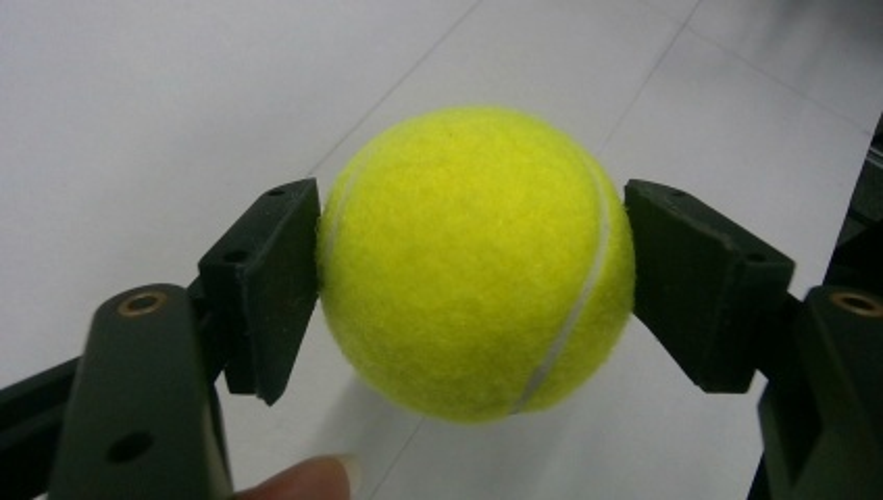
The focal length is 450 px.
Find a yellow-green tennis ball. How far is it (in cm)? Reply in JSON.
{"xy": [475, 255], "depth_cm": 8.3}
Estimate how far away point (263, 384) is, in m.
0.082
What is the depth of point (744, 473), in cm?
16.4
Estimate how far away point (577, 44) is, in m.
0.231
